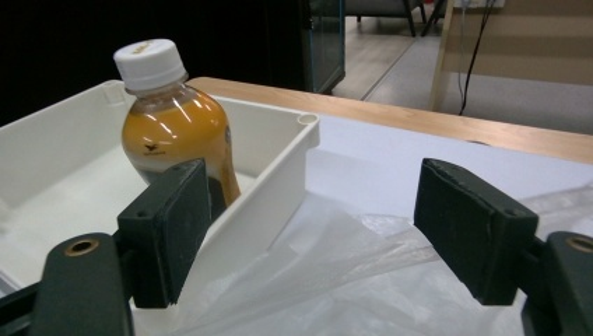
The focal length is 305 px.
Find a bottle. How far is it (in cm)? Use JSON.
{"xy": [171, 132], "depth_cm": 15.5}
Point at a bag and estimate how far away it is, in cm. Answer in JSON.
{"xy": [364, 279], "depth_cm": 21.9}
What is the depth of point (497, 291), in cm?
7.1
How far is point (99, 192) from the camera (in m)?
0.336
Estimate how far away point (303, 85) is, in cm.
162.8
